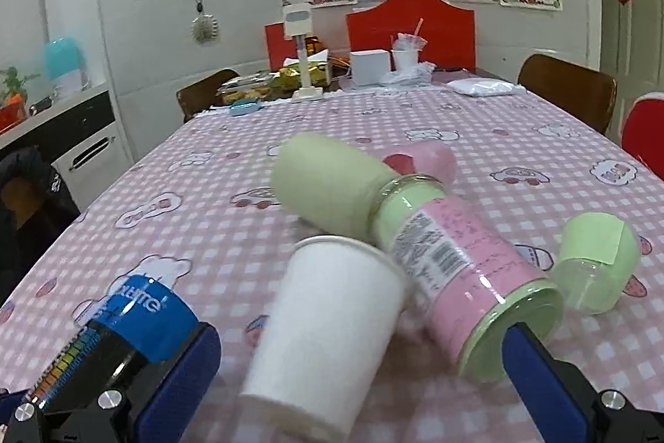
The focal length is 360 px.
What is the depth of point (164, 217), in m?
0.37
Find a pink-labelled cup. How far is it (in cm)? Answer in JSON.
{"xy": [424, 156], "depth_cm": 31.0}
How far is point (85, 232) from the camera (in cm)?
36.2
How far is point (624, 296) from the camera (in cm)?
20.9
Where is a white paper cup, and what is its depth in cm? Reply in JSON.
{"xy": [340, 294], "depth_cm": 16.4}
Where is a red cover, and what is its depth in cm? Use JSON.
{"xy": [449, 32], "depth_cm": 98.3}
